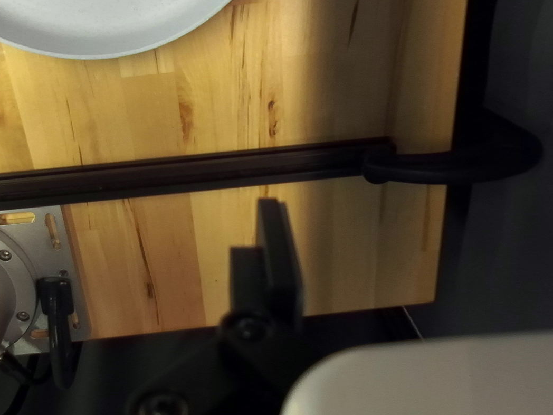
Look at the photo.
1. I want to know how far pixel (268, 337) is from the camera.
10.0 centimeters.
2. distance camera pixel (10, 364)
42.1 centimeters.
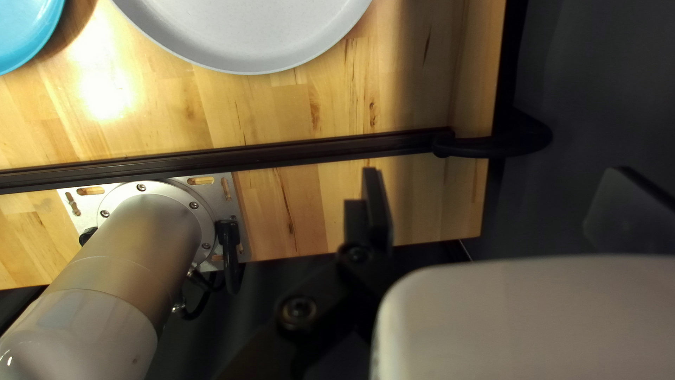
3. I want to know how far pixel (179, 171) is from the camera.
39.2 centimeters.
4. distance camera pixel (415, 336)
6.6 centimeters.
